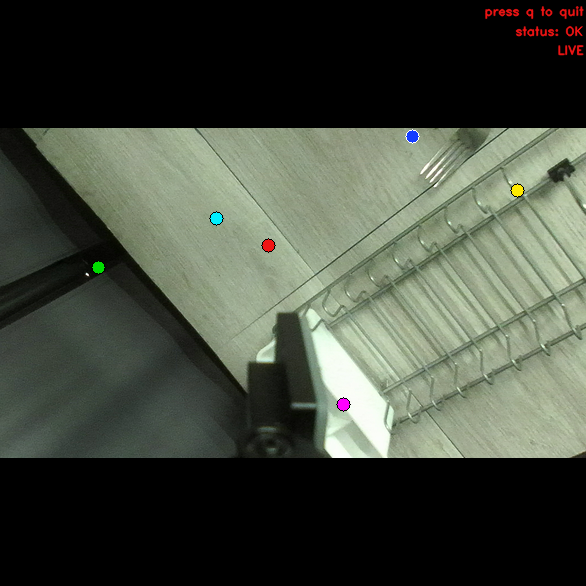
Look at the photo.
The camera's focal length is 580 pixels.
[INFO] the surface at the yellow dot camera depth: 526 millimetres
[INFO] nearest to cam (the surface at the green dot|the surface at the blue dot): The surface at the blue dot
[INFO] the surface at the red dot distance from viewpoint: 604 millimetres
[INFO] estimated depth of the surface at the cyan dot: 610 millimetres
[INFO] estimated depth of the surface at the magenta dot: 526 millimetres
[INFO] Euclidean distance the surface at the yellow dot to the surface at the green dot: 472 millimetres
